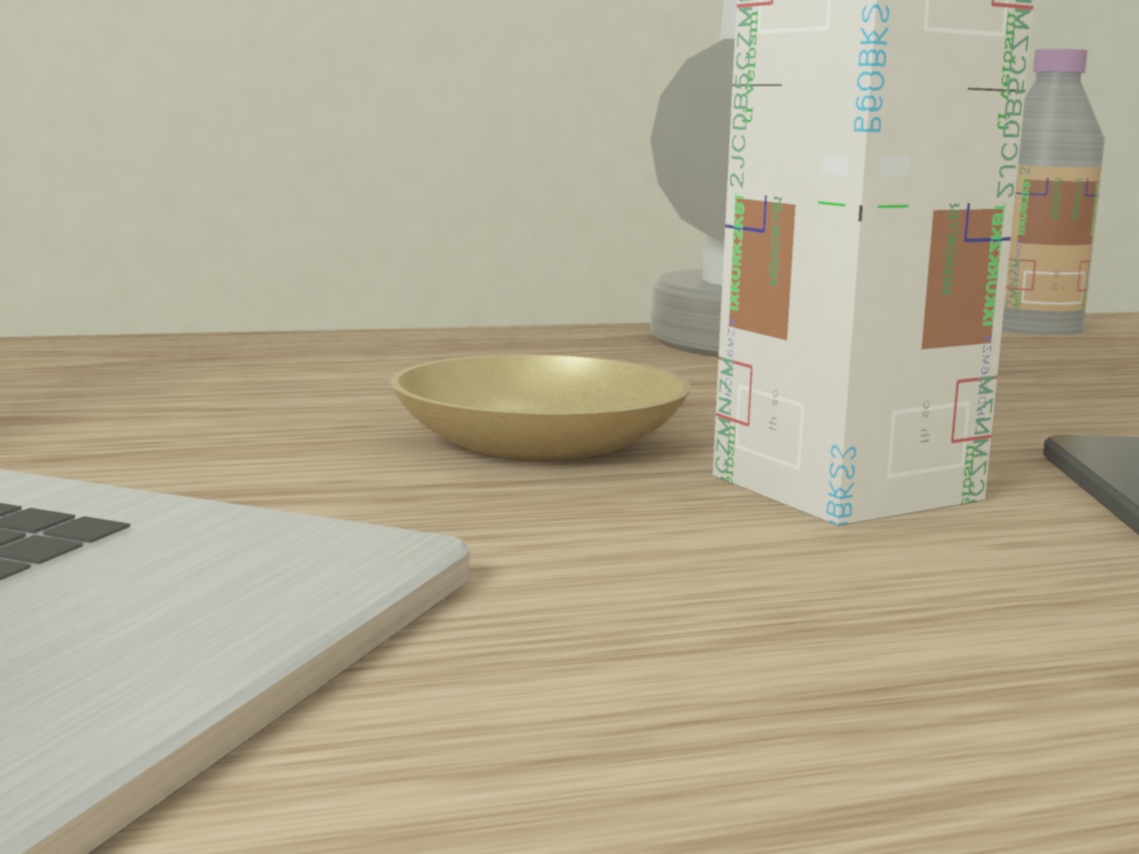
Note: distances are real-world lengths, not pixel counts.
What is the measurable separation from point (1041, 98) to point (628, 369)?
15.72 inches

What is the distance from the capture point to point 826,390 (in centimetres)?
42.7

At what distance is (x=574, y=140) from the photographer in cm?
335.2

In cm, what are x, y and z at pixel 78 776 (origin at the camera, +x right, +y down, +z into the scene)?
(-8.6, 6.1, 23.5)

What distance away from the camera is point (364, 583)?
334 mm

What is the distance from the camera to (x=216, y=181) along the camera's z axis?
9.662 ft

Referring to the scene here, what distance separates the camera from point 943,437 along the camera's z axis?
44.5cm

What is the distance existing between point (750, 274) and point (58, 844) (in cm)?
29.9

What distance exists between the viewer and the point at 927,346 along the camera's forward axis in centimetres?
43.2

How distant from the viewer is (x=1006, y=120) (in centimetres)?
42.9

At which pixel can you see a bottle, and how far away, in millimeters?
(1054,200), 806 millimeters

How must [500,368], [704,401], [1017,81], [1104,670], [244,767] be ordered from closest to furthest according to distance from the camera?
[244,767] → [1104,670] → [1017,81] → [500,368] → [704,401]

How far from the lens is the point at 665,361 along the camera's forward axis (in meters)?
0.707

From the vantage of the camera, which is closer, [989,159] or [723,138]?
[989,159]

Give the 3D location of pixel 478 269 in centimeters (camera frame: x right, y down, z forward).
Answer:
(-22.2, -38.6, 329.8)

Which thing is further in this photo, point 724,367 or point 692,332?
point 692,332

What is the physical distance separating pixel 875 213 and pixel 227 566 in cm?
21.6

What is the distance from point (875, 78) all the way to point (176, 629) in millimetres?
251
